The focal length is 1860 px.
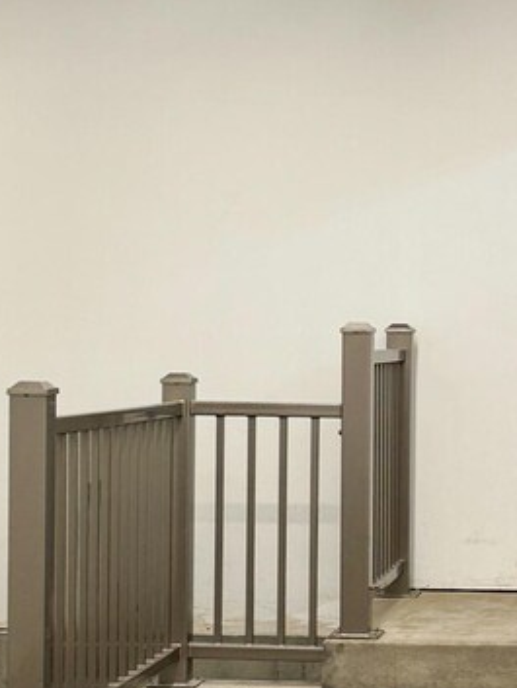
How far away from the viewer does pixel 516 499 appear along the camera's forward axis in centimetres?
689

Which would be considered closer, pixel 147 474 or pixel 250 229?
pixel 147 474

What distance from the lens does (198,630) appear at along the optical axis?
7.12 m

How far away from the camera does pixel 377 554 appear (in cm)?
625

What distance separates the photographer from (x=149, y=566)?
17.2 ft

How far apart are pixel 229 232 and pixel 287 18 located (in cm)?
83

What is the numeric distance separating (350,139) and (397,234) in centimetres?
40

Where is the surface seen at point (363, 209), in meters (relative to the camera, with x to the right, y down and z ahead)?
(0.39, -0.50, 7.02)

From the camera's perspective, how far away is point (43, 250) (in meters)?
7.19

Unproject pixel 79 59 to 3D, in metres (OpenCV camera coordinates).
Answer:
(-0.69, -1.09, 7.20)

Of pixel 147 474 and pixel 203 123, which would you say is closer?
pixel 147 474

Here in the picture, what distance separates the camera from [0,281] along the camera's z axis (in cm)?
722

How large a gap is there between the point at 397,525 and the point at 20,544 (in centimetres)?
275

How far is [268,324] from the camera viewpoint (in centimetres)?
706

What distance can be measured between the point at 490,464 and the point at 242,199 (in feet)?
4.48

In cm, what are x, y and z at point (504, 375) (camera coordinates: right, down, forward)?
(91, 12, 693)

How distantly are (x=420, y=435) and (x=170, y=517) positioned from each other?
1701 millimetres

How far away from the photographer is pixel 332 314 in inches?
277

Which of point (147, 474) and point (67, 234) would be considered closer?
point (147, 474)

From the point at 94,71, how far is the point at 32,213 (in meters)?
0.59

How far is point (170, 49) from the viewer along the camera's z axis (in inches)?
281
